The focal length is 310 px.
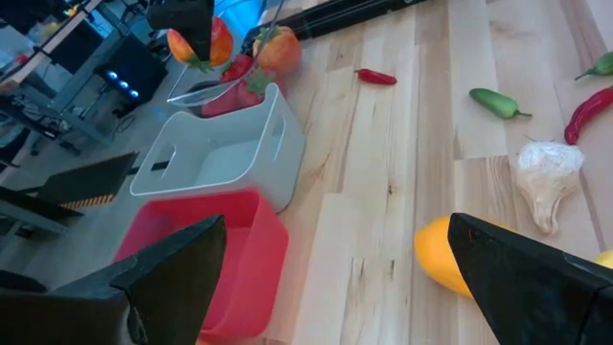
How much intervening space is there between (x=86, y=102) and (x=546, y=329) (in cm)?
419.0

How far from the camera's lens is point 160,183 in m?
0.410

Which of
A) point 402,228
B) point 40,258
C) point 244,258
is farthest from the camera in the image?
point 40,258

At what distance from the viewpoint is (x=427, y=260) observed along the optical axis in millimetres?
213

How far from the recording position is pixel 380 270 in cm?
26.5

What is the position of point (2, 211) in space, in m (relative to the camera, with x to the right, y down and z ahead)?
(-2.171, 0.252, 2.174)

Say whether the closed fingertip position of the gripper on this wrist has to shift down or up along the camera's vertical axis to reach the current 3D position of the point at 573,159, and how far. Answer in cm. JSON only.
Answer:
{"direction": "up", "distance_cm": 3.0}

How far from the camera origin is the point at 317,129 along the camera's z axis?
404 mm

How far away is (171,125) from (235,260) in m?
0.218

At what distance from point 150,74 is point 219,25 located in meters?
3.524

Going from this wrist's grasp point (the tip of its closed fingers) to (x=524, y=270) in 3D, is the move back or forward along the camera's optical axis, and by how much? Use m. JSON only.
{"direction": "back", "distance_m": 0.036}

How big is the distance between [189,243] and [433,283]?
0.702 feet

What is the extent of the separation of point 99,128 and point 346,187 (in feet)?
12.841

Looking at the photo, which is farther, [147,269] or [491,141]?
[491,141]

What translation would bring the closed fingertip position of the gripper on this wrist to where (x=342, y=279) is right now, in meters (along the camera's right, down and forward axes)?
(0.019, 0.073, 0.166)

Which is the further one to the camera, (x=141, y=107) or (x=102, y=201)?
(x=141, y=107)

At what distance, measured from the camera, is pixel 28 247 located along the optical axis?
2.595m

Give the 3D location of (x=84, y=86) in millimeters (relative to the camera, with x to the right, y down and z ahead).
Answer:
(-2295, -908, 3135)

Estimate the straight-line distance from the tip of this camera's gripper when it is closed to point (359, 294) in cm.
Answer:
17.5

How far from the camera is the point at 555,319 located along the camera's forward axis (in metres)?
0.066

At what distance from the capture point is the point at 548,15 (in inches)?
12.99

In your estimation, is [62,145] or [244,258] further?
[62,145]

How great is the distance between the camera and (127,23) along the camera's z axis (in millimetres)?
3824

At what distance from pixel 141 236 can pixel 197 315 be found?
1.067 feet

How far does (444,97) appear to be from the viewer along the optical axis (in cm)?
33.5

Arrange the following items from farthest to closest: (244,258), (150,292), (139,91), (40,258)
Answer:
(139,91) → (40,258) → (244,258) → (150,292)

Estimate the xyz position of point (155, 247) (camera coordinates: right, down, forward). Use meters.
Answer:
(-0.040, 0.019, 0.080)
